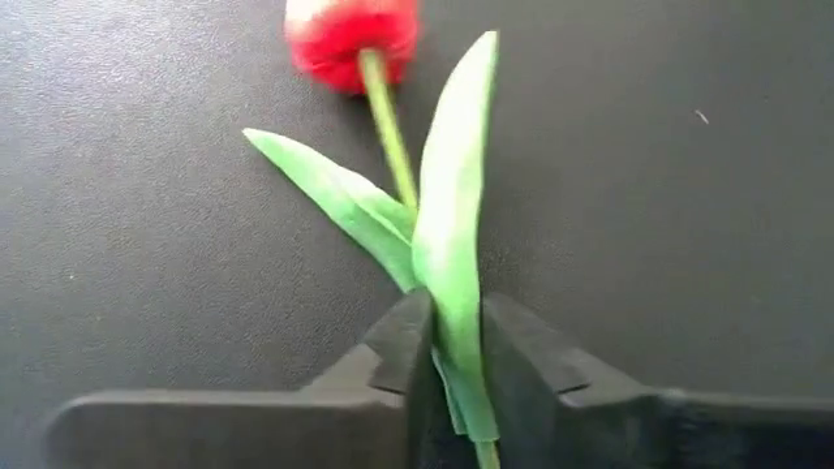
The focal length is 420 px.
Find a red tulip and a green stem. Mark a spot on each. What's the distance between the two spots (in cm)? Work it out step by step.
Red tulip: pixel (334, 28), depth ≈ 9.3 cm
Green stem: pixel (372, 64), depth ≈ 10.1 cm
Difference in the image plane ≈ 0.9 cm
Depth difference = 10.1 - 9.3 = 0.8 cm
Total distance = √(difference in the image plane² + depth difference²) = √(0.9² + 0.8²) = 1.2 cm
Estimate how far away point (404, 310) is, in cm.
8.8
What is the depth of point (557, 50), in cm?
12.5
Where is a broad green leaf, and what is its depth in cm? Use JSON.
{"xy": [445, 242], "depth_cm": 9.0}
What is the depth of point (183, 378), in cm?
10.3
